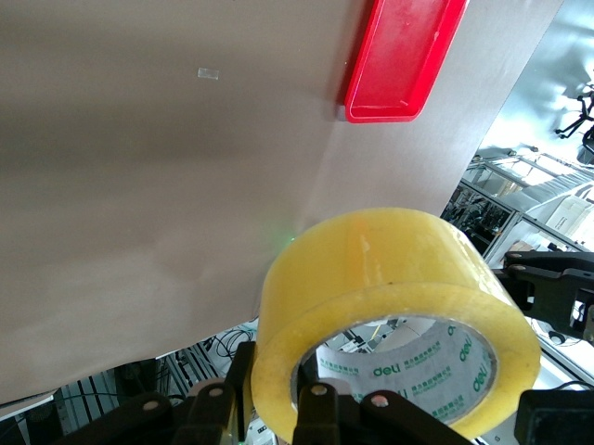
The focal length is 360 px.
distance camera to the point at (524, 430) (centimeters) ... 13.2
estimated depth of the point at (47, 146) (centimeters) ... 43.6
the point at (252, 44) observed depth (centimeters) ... 52.5
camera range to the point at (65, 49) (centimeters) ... 39.3
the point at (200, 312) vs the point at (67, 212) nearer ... point at (67, 212)
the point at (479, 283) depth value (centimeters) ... 11.5
